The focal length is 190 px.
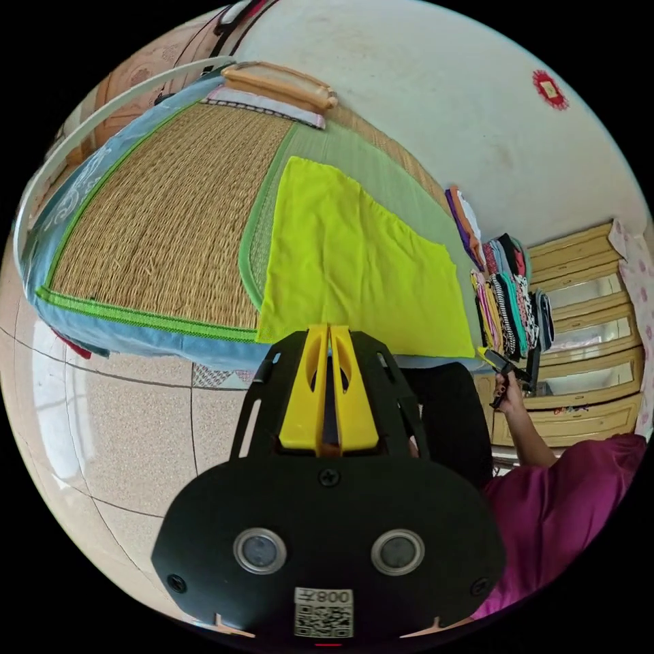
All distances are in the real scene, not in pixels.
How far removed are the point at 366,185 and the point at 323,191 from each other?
293mm

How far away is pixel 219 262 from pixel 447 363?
0.84m

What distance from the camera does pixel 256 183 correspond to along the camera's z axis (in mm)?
335

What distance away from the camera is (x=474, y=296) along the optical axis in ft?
3.29

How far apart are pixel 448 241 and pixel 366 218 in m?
0.76

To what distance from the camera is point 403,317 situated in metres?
0.48

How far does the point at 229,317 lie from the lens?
27.5 centimetres

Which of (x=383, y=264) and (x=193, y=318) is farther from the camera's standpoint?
(x=383, y=264)

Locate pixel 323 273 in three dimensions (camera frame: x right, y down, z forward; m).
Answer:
(-0.013, -0.110, 0.350)

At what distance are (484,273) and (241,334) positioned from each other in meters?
1.92

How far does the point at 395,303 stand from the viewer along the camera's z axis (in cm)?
46.8

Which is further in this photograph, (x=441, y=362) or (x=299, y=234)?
(x=441, y=362)

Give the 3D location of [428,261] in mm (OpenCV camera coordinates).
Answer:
(378, -271, 650)

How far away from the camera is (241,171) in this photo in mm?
317

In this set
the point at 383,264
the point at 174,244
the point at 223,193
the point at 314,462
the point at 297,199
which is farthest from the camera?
the point at 383,264

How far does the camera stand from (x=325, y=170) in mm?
397

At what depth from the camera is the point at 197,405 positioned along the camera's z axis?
0.81 metres

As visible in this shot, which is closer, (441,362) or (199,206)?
(199,206)

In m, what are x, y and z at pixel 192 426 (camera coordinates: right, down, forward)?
(-0.718, 0.495, 0.768)

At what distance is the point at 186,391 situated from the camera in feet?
2.60

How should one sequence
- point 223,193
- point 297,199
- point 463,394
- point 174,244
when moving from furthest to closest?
point 463,394 → point 297,199 → point 223,193 → point 174,244

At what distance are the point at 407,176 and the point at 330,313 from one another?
101.3cm

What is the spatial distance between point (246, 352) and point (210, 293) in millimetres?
115
